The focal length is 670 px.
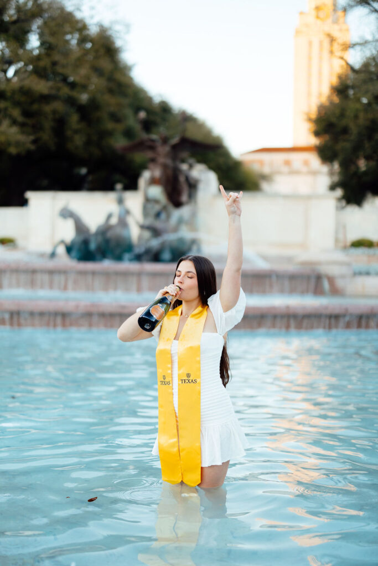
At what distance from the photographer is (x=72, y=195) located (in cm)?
2958

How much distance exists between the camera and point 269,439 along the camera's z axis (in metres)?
4.77

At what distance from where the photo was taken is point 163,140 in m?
22.0

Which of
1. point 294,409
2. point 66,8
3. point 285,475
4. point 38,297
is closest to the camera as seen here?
point 285,475

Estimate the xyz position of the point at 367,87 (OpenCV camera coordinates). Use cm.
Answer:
(516, -567, 1953)

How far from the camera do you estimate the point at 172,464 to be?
3.17 m

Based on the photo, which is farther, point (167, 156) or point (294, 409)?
point (167, 156)

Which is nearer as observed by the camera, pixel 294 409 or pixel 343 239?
pixel 294 409

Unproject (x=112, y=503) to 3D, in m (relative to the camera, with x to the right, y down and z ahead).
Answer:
(-0.40, 1.14, 3.47)

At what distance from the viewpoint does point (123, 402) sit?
5840 millimetres

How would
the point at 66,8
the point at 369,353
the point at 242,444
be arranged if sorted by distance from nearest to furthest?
the point at 242,444 < the point at 369,353 < the point at 66,8

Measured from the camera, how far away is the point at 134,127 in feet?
128

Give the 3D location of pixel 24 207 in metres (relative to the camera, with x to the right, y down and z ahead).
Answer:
(-8.14, -3.74, 33.41)

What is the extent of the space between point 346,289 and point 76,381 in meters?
11.0

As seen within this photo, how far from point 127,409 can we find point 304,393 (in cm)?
174

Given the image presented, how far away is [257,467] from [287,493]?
0.48 m

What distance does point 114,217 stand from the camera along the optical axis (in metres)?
29.3

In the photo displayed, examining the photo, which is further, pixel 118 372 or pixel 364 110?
pixel 364 110

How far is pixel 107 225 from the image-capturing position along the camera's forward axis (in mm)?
17750

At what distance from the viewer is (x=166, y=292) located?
307 cm

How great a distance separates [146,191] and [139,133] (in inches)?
723

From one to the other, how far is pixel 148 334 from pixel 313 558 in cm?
126

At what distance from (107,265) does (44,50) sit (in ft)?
68.2
